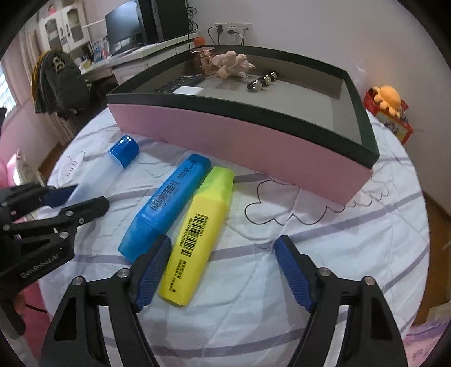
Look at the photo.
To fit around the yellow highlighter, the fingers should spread 2.4 centimetres.
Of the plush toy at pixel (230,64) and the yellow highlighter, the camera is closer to the yellow highlighter.
